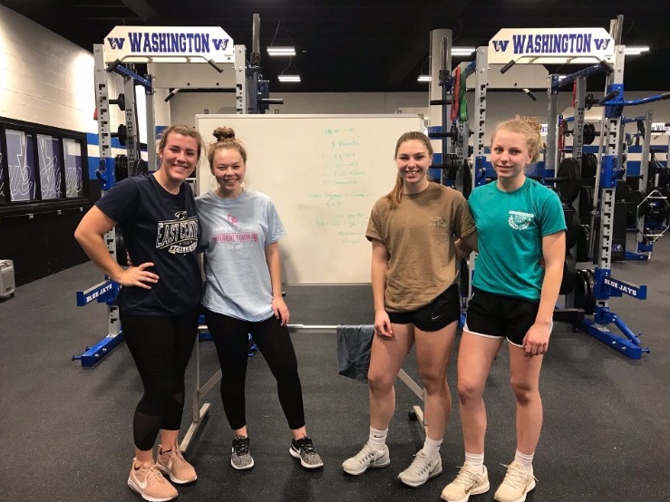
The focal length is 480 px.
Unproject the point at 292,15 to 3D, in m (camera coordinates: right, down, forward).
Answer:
(-0.70, -3.89, 7.95)

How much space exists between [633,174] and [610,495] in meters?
13.0

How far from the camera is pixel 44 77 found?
245 inches

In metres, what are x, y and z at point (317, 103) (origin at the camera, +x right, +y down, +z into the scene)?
(-0.44, -3.80, 12.39)

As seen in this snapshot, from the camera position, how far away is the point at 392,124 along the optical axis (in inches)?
96.7

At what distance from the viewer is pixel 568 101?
1226 cm

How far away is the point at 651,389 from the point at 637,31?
810cm

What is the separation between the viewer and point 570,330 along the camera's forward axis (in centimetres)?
403

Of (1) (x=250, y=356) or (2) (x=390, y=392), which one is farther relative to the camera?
(1) (x=250, y=356)

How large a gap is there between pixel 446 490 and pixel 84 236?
1635mm

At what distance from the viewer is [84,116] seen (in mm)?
7348

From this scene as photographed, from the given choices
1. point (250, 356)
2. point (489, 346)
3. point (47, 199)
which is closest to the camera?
point (489, 346)

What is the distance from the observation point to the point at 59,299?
5.04 metres

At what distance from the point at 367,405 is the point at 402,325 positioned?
1.06 meters

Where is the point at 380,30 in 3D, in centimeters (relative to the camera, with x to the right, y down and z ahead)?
(83, -404, 881)

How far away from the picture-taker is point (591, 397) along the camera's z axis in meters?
2.79

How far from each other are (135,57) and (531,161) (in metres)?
2.92

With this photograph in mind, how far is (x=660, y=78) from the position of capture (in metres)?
11.6

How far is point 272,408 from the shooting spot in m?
2.67

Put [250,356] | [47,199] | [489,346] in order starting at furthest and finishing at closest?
[47,199], [250,356], [489,346]

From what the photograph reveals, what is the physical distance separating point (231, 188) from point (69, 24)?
6563 millimetres

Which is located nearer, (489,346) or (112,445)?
(489,346)

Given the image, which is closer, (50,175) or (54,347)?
(54,347)
